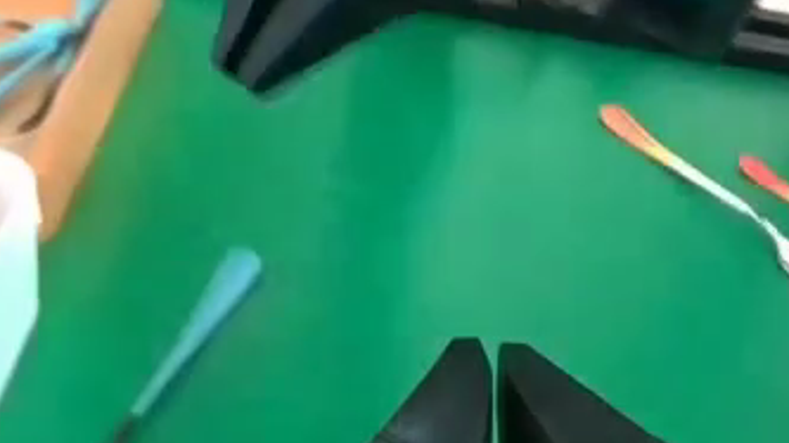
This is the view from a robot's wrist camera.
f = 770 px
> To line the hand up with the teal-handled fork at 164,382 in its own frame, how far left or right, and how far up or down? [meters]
The alignment correction needed for the teal-handled fork at 164,382 in the tool frame is 0.11 m to the left and 0.10 m down.
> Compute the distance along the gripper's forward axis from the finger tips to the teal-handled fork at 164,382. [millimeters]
Still 168 mm.
